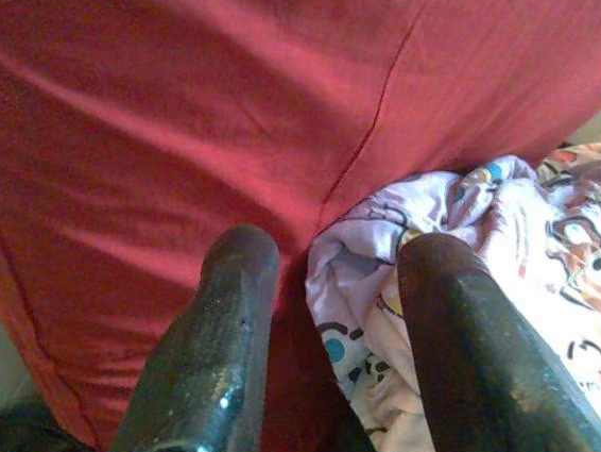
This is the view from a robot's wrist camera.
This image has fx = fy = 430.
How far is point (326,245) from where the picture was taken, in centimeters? 50.6 cm
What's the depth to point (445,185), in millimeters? 582 mm
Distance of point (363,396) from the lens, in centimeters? 49.8 cm
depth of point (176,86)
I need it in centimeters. 22.5 cm
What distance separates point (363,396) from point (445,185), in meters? 0.294 m
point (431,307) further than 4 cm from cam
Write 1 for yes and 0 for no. 1
